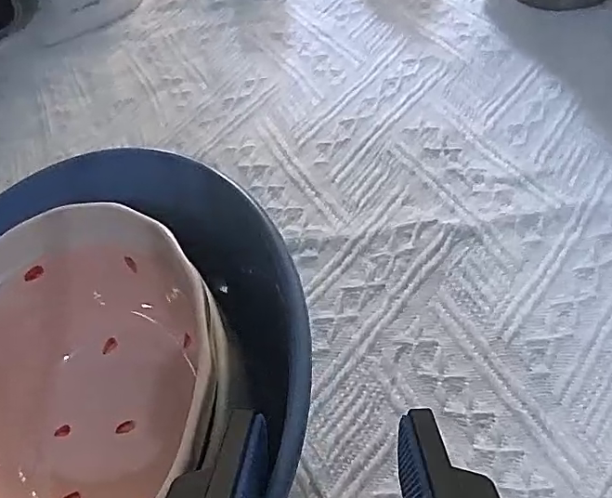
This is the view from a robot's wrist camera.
Would you say the spot at pixel (39, 148) is behind the spot at pixel (603, 58), depth-wise, from the camera's view? -> yes
Verify: the spot at pixel (498, 254) has smaller depth from the camera than the spot at pixel (333, 478). -> no
how far away is the spot at pixel (603, 58) from the spot at pixel (39, 148) -> about 340mm
Quick one: the spot at pixel (279, 79) nearer the lens than the spot at pixel (518, 147)? -> no
